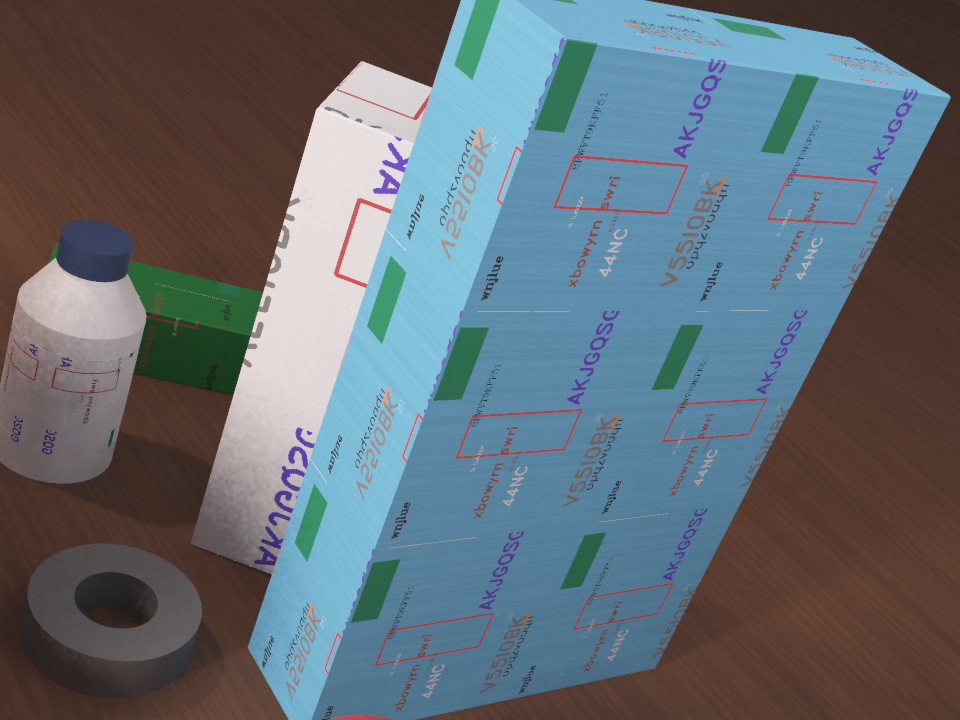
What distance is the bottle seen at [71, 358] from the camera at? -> 58.1 cm
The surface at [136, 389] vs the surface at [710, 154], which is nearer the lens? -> the surface at [710, 154]
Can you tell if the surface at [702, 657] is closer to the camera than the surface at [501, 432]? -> no
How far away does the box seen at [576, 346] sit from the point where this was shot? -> 47.7 cm
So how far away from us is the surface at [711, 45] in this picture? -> 44.8 cm
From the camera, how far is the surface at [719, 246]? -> 48.7 cm
